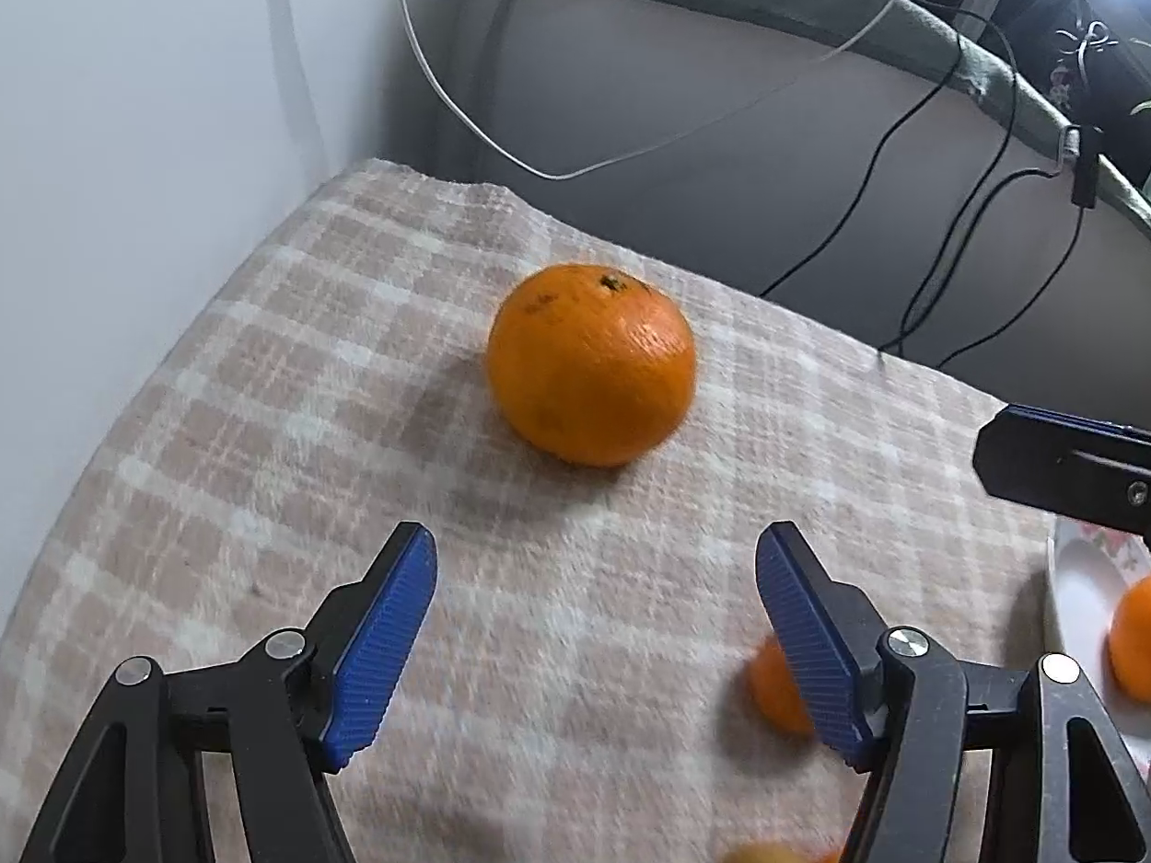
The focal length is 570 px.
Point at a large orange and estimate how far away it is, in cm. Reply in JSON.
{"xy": [589, 355], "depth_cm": 16.7}
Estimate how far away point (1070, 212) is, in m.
0.34
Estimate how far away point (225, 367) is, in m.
0.17
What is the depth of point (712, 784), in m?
0.13
